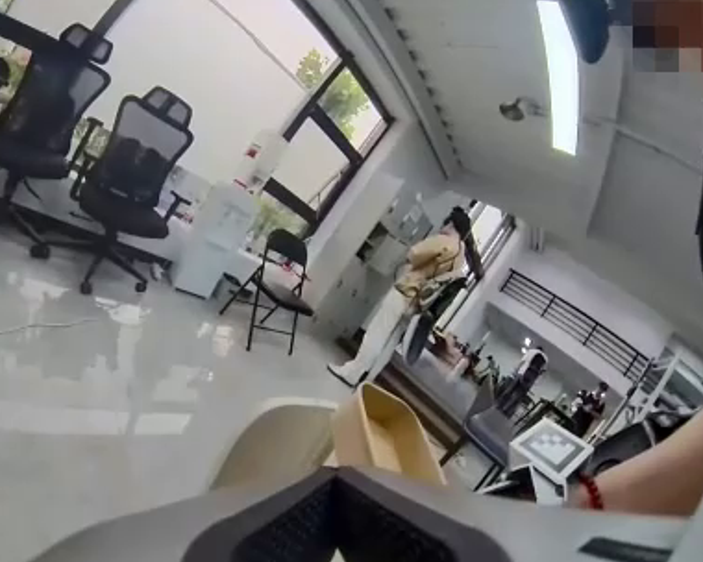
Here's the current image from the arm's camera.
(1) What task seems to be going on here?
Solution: The gripper seems to be handling or moving near an open tan box, though the exact task isn't clear.
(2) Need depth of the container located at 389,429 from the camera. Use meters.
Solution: 0.29 metres
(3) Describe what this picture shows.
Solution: A tilted view of a bright office or workshop with a shiny floor, black mesh chairs, a folding chair, a person in a tan top and white pants standing by some cabinets, and an open tan box just in front of the gripper.
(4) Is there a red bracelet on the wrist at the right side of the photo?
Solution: Yes, a red beaded one.
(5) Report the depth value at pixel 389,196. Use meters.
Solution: 2.67 metres
